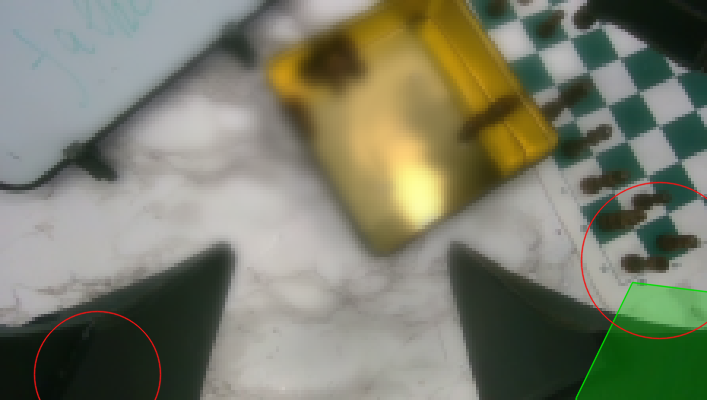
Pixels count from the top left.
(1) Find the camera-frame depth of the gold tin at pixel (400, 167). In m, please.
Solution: 0.315
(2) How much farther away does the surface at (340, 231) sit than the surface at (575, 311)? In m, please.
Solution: 0.227
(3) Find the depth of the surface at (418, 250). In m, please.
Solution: 0.306
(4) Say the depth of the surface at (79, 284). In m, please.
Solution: 0.285
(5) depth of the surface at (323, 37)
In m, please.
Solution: 0.283
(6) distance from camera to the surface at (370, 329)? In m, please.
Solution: 0.293
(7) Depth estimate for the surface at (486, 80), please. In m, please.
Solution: 0.313
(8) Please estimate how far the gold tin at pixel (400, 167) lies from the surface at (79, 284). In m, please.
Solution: 0.278
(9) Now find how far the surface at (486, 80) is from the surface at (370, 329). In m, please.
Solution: 0.234
